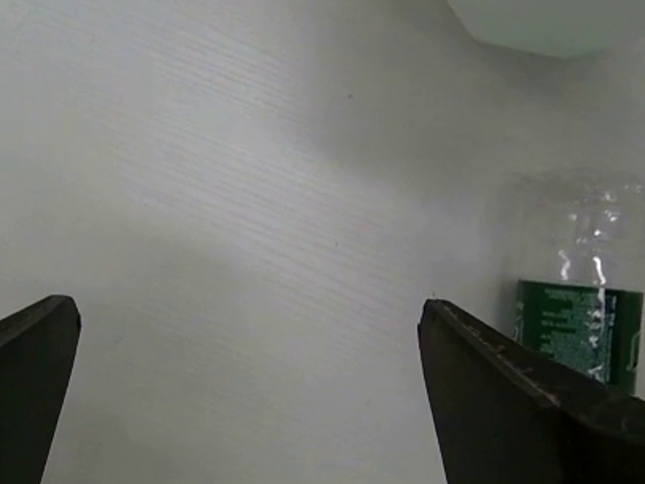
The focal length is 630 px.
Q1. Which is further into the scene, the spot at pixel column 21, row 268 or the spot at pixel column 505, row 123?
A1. The spot at pixel column 505, row 123.

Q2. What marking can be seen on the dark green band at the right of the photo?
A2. Rows of small, pale printed text

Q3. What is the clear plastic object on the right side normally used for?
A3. It is a bottle, normally used for holding a drink or other liquid.

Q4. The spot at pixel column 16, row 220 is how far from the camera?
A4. 0.317 m.

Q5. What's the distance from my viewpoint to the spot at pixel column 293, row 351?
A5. 0.351 m.

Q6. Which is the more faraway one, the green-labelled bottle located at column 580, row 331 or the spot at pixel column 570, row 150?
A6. The spot at pixel column 570, row 150.

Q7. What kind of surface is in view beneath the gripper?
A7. A pale, whitish surface with faint wood-like grain

